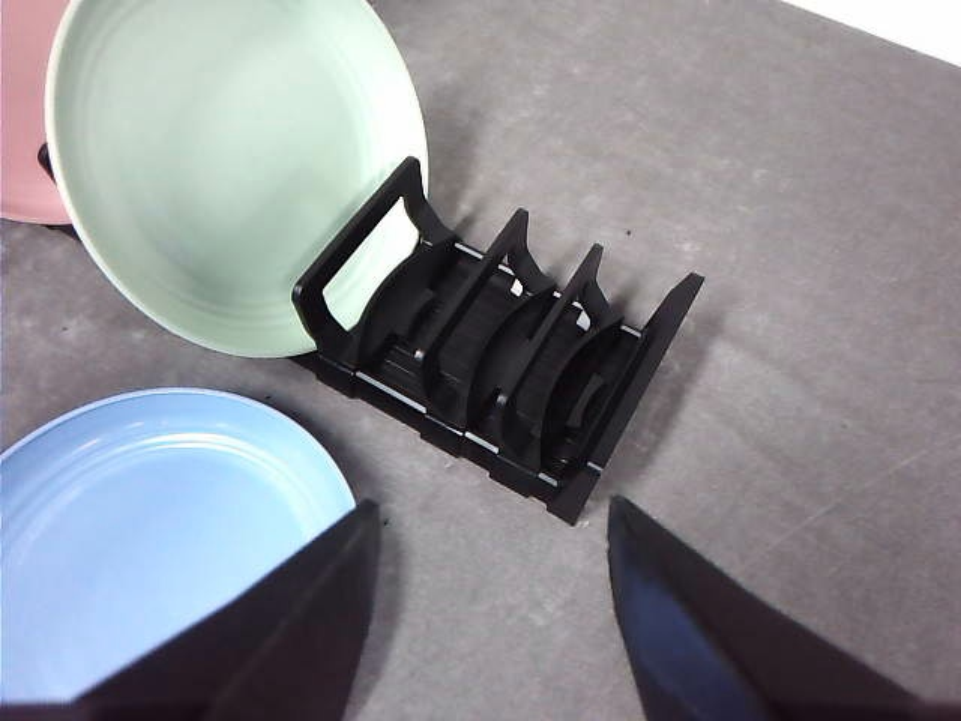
1. To place the green plate at (221, 131) at the pink plate at (27, 194), which direction across the image would it travel, left or right?
left
2. Please state how far the pink plate at (27, 194) has to travel left/right, up/down and forward/back, in directions relative to the camera, to get to the blue plate at (155, 502).
right by 3.6in / down by 6.4in / back by 1.6in
3. Which is it in the photo: is the green plate at (221, 131) up or down from the blue plate at (155, 502)?
up
